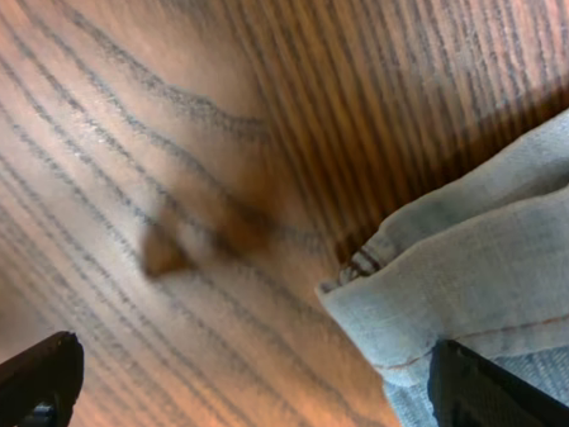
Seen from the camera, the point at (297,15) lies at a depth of 8.4 cm.
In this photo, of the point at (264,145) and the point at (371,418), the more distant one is the point at (371,418).
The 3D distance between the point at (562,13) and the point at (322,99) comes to 4.8 cm.
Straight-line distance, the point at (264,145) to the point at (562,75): 6.2 cm.
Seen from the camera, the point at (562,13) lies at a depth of 8.2 cm.
